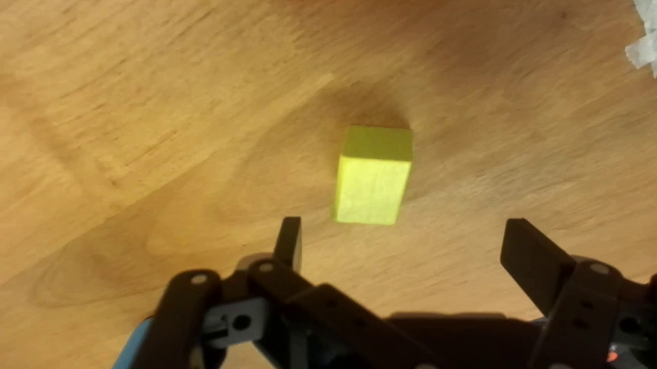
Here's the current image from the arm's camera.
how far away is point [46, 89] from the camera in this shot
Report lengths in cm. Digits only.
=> 15.6
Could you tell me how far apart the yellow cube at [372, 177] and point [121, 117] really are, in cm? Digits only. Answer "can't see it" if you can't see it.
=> 11.3
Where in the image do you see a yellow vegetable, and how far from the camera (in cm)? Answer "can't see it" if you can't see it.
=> can't see it
